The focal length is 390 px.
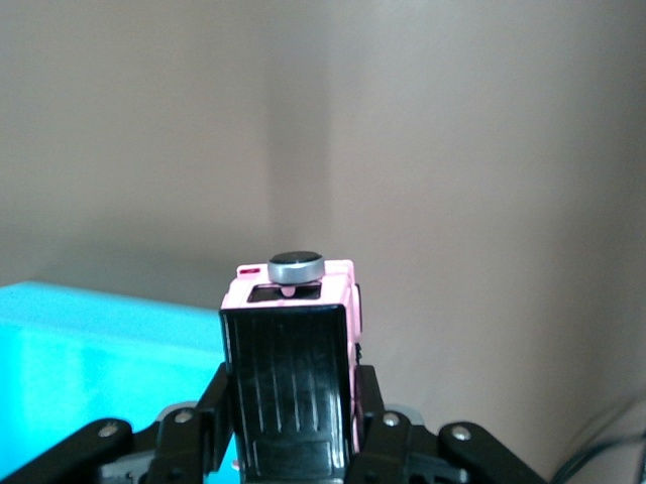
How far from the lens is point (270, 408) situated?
0.140 m

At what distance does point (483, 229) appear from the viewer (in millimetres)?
336

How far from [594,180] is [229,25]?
32.8cm

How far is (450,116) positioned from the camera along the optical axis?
0.320m

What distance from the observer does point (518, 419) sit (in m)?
0.369

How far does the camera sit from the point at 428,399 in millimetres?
369

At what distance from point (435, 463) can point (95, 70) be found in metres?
0.377

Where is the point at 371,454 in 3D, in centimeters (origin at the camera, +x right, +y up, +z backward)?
(1.1, -5.2, -9.5)

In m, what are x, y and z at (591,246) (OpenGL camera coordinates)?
(0.230, -0.003, -0.334)

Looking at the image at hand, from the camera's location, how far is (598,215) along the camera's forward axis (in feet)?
1.079

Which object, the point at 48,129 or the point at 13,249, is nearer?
the point at 48,129

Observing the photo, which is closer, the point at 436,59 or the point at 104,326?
the point at 104,326

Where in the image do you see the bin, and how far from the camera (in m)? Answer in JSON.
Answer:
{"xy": [91, 353], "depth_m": 0.371}

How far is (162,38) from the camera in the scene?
320 mm

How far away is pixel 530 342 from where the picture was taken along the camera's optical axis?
0.353m

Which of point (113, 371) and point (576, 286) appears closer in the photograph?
point (576, 286)

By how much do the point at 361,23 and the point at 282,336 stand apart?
27.4cm

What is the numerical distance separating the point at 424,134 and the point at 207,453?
0.283 metres
